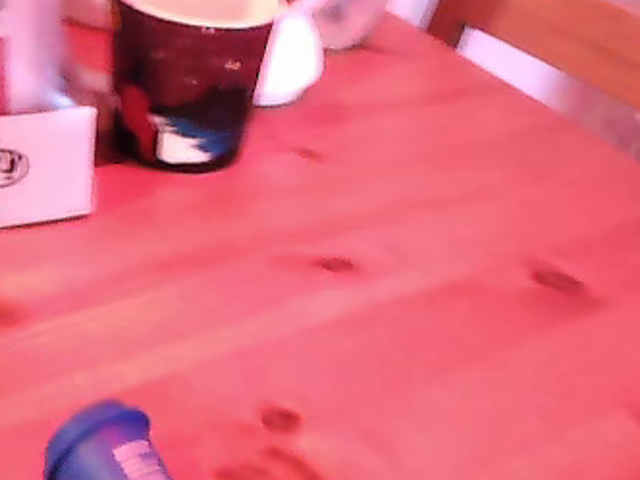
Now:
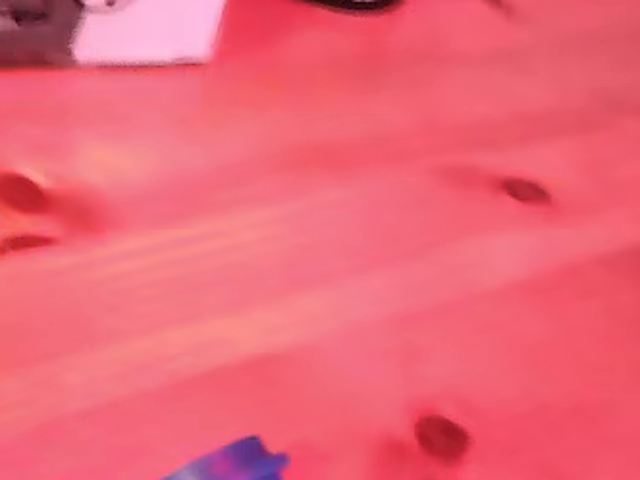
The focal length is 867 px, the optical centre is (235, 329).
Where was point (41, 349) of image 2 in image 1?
out of view
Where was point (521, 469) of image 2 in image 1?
[343, 433]
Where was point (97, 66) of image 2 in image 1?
[10, 226]
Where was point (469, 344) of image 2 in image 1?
[298, 361]
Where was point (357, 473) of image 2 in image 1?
[216, 446]
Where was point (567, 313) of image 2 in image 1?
[374, 335]
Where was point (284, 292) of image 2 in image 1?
[156, 344]
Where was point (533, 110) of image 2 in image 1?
[341, 215]
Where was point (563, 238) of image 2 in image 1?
[369, 290]
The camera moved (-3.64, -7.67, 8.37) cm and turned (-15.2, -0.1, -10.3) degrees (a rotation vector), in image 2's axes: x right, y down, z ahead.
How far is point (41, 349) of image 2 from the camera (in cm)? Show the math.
Same point in image 1: out of view, so can't triangulate
Depth ≈ 21.0 cm
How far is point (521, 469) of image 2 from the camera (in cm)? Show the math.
Same point in image 1: (343, 433)
Lens distortion: small
With the camera's turn undone = (343, 433) rotated by (15.2, 0.1, 10.3) degrees = (345, 221)
Shift in y = 221 - 469 = -248 px
Pixels from centre = 221 - 329 = -108 px
Depth = (focal length · move down - pixels from centre · move ahead) / shift = (867 · (-7.67) - (-108) · 8.37) / (-248) = (-6649.89 - (-903.96)) / (-248) = -5745.93 / (-248) = 23.2 cm
